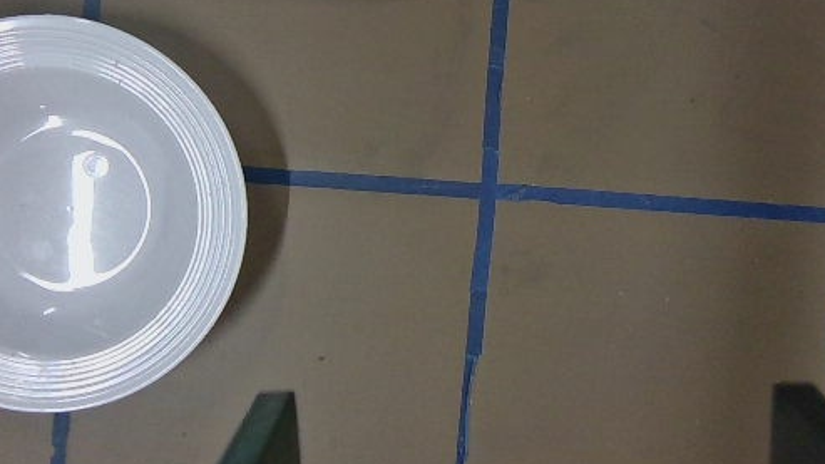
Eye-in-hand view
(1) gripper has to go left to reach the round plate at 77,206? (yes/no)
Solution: yes
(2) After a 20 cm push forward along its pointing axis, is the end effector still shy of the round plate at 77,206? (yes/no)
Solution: yes
